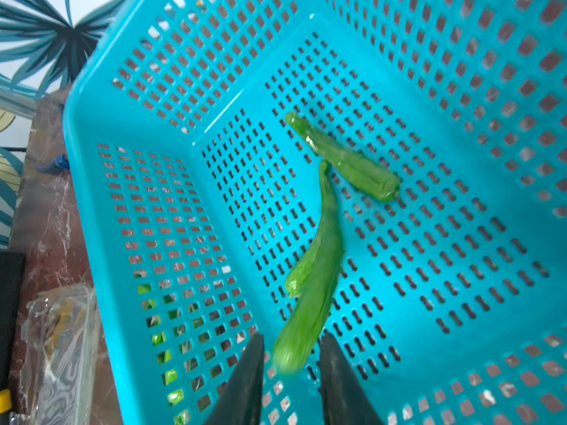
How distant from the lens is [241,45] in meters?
0.227

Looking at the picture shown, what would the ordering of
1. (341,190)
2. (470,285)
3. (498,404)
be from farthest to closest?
1. (341,190)
2. (470,285)
3. (498,404)

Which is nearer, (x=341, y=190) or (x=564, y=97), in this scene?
(x=564, y=97)

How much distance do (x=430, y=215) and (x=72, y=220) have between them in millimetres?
493

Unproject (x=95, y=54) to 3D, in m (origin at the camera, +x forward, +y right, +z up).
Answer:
(0.198, -0.154, 0.121)

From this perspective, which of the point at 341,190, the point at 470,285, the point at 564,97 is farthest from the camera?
the point at 341,190

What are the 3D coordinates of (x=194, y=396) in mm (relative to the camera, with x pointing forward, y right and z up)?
(147, -54, -104)

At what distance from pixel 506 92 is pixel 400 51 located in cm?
7.5

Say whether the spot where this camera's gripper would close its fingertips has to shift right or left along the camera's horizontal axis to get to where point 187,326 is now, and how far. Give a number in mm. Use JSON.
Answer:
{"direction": "left", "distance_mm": 69}

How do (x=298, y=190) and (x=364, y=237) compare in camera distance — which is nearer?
(x=364, y=237)

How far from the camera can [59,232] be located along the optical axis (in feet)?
1.321

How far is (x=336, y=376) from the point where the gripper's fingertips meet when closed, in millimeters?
27

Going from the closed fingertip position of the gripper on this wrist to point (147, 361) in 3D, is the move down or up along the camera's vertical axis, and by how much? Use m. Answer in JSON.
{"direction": "down", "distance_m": 0.032}

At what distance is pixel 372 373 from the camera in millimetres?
171

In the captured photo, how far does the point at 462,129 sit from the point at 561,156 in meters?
0.051

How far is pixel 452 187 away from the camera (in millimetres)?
163

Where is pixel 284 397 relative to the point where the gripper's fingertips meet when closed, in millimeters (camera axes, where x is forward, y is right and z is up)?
(81, -2, -77)

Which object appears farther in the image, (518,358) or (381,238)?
(381,238)

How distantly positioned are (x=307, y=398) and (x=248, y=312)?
75 mm

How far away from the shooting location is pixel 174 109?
245 millimetres

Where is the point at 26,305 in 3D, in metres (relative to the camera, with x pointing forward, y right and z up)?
(0.416, -0.433, -0.147)

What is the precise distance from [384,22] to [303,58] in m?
0.086

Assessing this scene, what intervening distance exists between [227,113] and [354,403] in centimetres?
26.0

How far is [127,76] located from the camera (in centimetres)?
21.8

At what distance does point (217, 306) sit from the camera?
0.631 feet

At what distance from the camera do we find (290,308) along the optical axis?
208 millimetres

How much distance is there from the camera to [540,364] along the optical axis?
0.118 m
